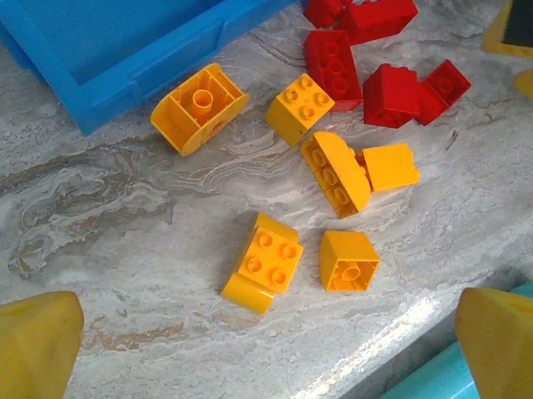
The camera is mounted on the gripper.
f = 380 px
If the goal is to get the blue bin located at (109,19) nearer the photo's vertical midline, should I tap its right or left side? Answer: left
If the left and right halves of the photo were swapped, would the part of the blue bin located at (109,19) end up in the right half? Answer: yes
